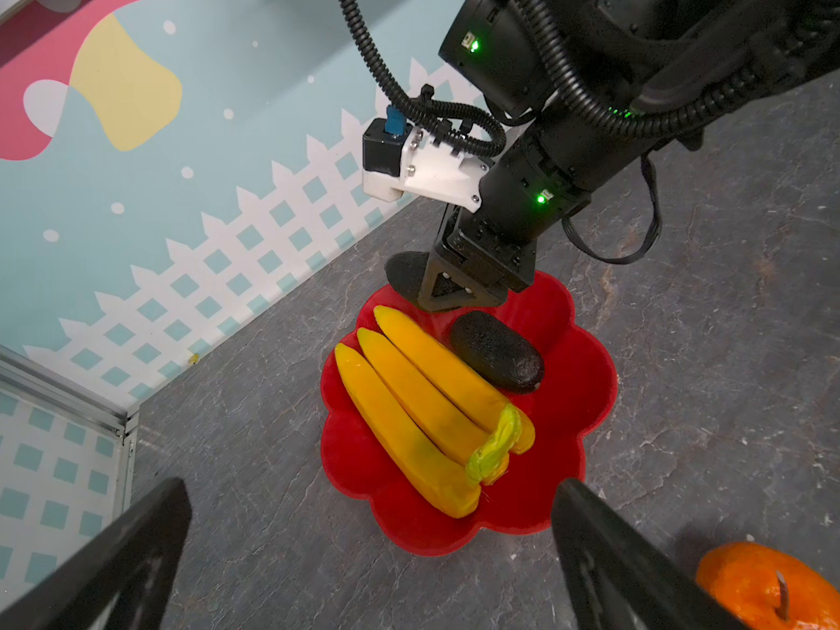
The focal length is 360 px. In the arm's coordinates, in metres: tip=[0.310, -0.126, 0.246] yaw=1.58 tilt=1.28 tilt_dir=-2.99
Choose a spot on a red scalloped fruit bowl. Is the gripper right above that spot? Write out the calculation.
Red scalloped fruit bowl: at (568, 424)
Spot straight below the gripper: (514, 610)
Offset right in the picture ≈ 0.072 m
Offset up in the picture ≈ 0.092 m
Picture right, in the arm's axes = (cos(yaw), sin(yaw)) = (cos(1.58), sin(1.58)) = (-0.009, 1.000)
Picture up, in the arm's axes = (-sin(yaw), cos(yaw)) = (-1.000, -0.009)
Move = offset right × picture right + offset up × picture up = 0.072 × (-0.009, 1.000) + 0.092 × (-1.000, -0.009) = (-0.093, 0.071) m
Target = tip + move = (0.310, -0.126) + (-0.093, 0.071) = (0.217, -0.055) m
Distance to move = √((-0.093)² + 0.071²) = 0.117 m
Lined up (within 0.02 m)? 0.117 ≥ 0.02, so no
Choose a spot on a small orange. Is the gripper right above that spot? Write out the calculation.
Small orange: at (764, 581)
Spot straight below the gripper: (514, 610)
Offset right in the picture ≈ 0.130 m
Offset up in the picture ≈ 0.000 m
Picture right, in the arm's axes = (cos(yaw), sin(yaw)) = (cos(1.58), sin(1.58)) = (-0.009, 1.000)
Picture up, in the arm's axes = (-sin(yaw), cos(yaw)) = (-1.000, -0.009)
Move = offset right × picture right + offset up × picture up = 0.130 × (-0.009, 1.000) + 0.000 × (-1.000, -0.009) = (-0.001, 0.130) m
Target = tip + move = (0.310, -0.126) + (-0.001, 0.130) = (0.309, 0.004) m
Distance to move = √((-0.001)² + 0.130²) = 0.130 m
Lined up (within 0.02 m)? 0.130 ≥ 0.02, so no
